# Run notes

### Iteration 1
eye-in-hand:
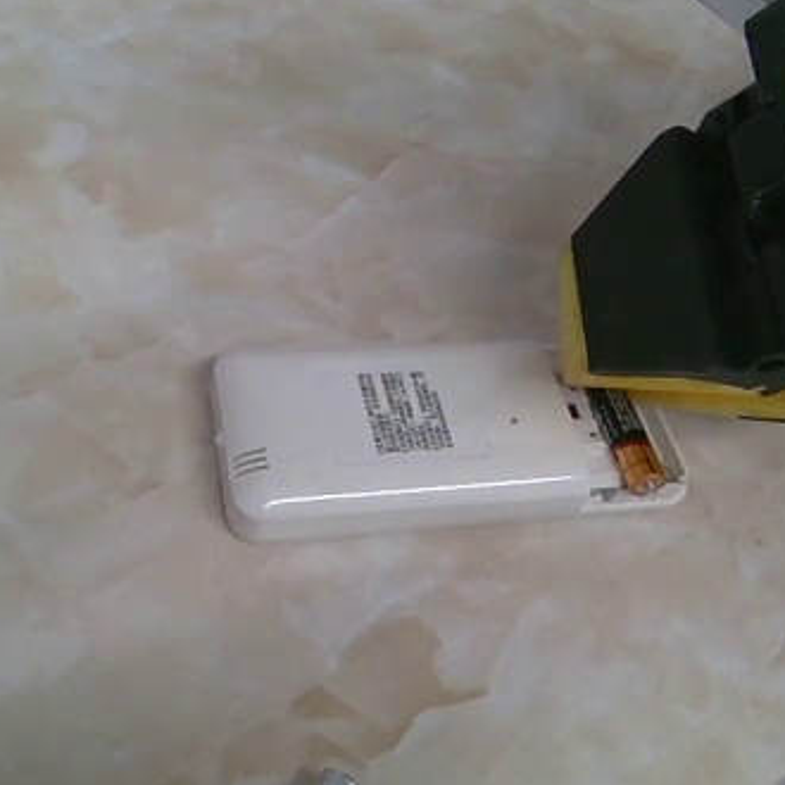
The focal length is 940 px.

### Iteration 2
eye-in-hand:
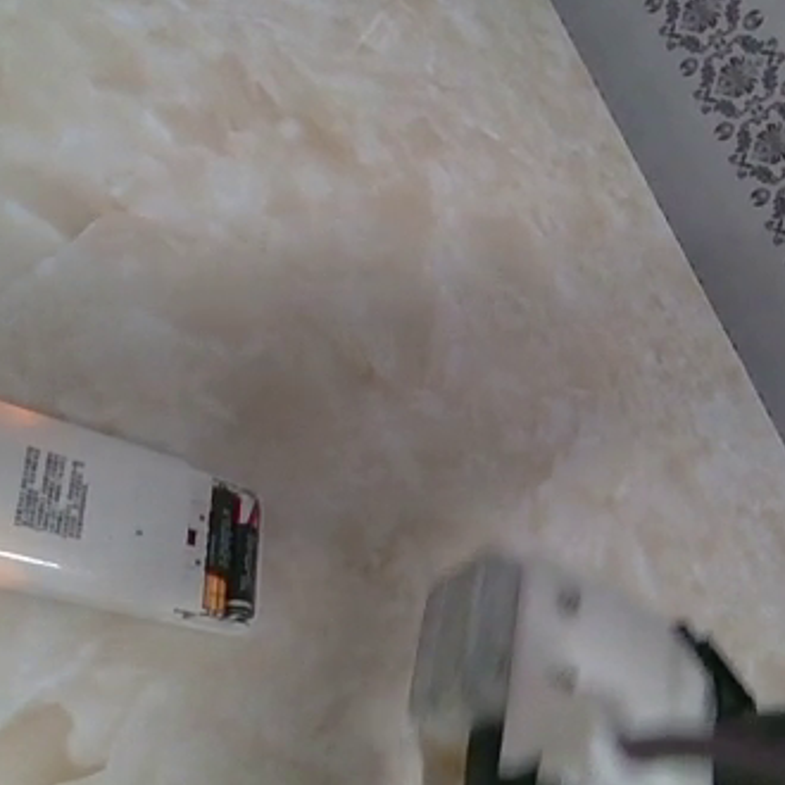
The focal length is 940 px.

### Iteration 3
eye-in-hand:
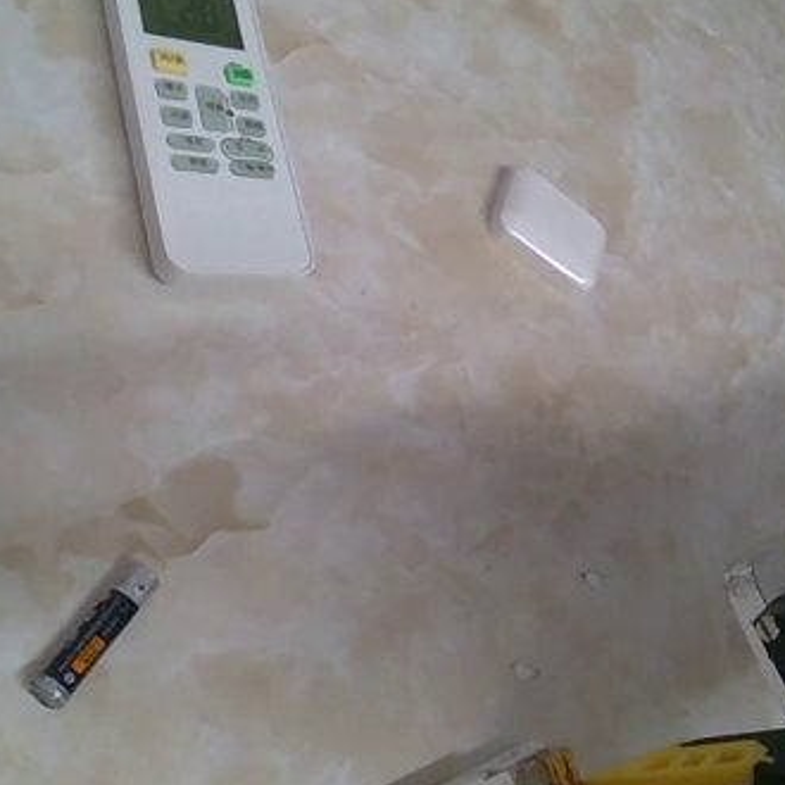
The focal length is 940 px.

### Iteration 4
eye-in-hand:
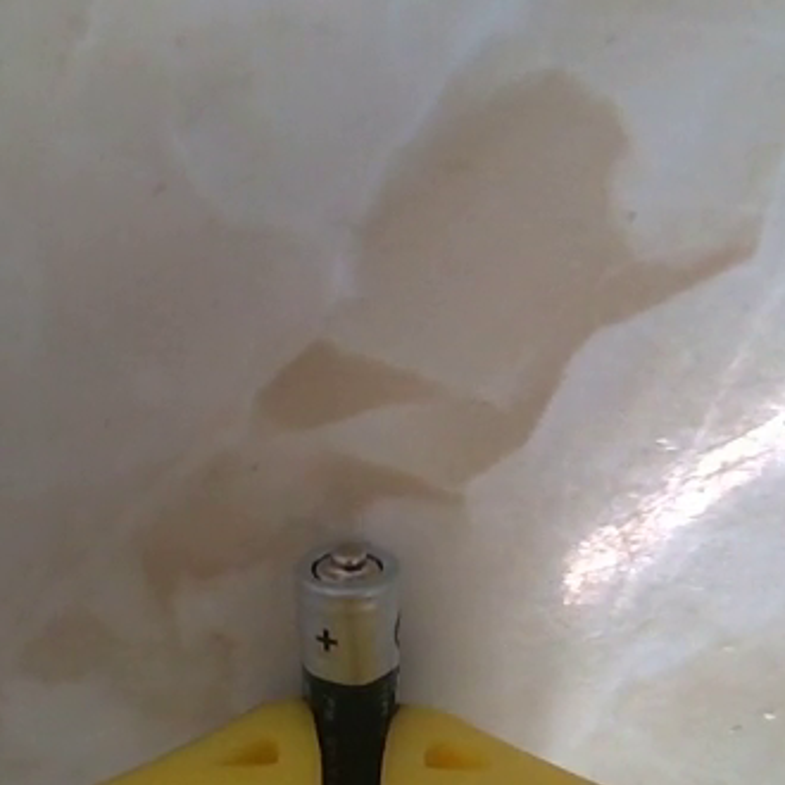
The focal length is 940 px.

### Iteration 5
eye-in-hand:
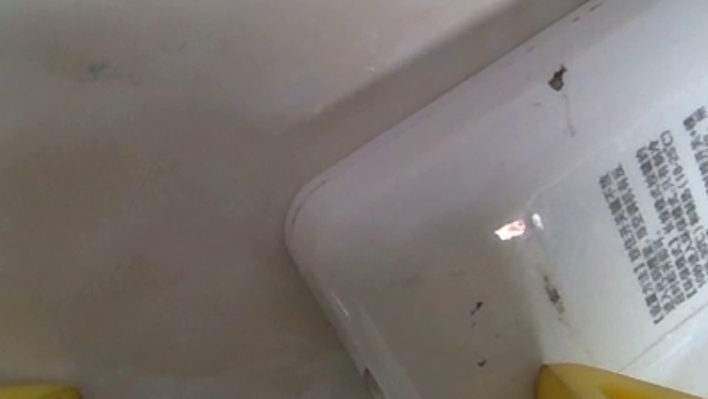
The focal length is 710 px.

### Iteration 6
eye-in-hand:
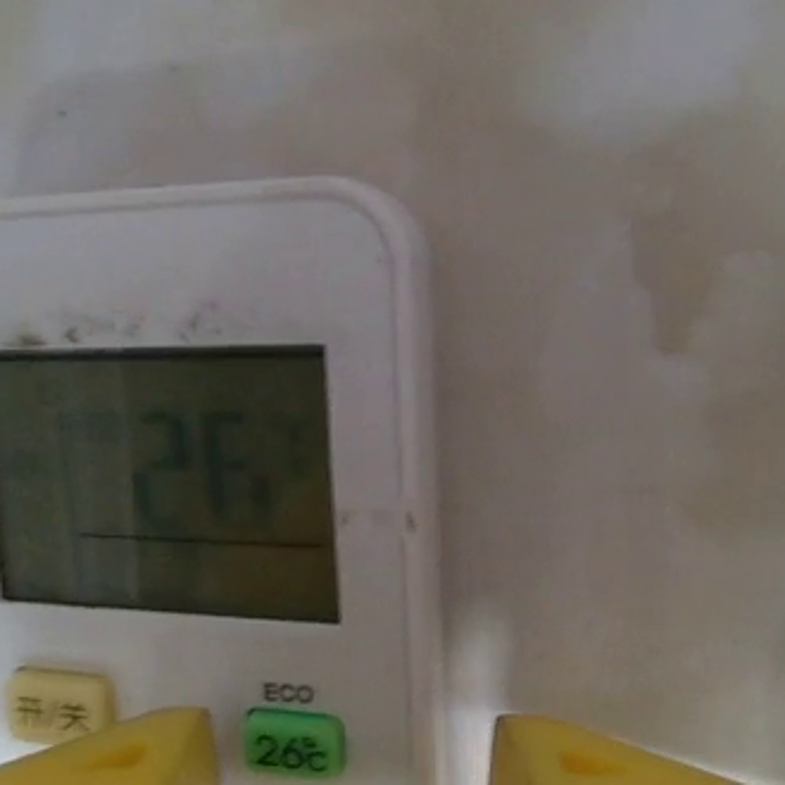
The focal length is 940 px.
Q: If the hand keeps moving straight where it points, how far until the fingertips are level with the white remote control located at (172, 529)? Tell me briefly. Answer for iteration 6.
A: 7 millimetres ahead.
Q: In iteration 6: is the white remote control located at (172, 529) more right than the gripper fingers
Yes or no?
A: No.
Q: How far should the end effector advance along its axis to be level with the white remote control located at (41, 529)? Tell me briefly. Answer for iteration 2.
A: Around 162 millimetres to go.
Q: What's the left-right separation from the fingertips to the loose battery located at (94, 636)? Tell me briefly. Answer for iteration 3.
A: Probably 67 millimetres left.
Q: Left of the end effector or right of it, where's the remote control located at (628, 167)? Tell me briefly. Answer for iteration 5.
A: Right, I think.
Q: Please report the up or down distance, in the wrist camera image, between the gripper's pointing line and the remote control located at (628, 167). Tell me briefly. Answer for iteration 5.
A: The remote control located at (628, 167) is 29 millimetres up.
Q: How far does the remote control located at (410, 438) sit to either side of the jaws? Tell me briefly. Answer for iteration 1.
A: 15 millimetres right, approximately.
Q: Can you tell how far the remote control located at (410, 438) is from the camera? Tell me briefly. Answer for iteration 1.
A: Approximately 240 millimetres.
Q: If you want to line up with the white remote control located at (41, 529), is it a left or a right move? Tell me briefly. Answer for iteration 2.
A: Should be left.
